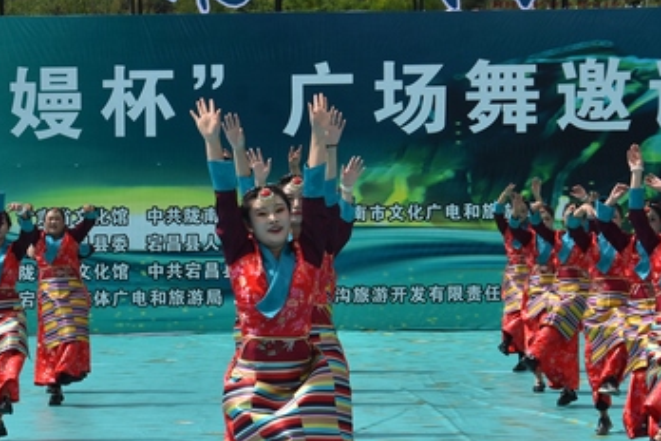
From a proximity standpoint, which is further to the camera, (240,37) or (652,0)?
(652,0)

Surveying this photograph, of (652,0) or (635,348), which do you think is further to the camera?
(652,0)

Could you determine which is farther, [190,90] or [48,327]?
[190,90]

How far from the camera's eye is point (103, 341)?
19278mm

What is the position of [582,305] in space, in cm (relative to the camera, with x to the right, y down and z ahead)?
(181, 61, 1282)

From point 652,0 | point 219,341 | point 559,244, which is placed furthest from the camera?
point 652,0

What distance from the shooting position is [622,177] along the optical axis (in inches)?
769

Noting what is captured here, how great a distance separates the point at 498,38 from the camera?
1967 cm

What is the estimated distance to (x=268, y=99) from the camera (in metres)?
19.6

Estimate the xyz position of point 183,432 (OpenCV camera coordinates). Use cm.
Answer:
(-94, 135, 1122)

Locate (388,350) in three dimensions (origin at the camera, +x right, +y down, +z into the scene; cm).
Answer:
(58, 130, 1771)

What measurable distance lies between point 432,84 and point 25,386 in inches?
263

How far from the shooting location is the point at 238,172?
6041mm

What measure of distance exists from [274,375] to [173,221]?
13.8 m

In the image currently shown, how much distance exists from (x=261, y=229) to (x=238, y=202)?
15 cm

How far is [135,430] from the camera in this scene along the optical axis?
37.4ft

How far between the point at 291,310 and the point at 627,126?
1407cm

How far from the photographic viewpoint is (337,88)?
1967cm

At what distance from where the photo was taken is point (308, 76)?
19644 millimetres

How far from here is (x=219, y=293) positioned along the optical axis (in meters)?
19.7

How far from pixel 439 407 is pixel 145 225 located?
775cm

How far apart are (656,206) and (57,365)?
473 centimetres

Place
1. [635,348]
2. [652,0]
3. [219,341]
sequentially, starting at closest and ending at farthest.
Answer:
[635,348]
[219,341]
[652,0]
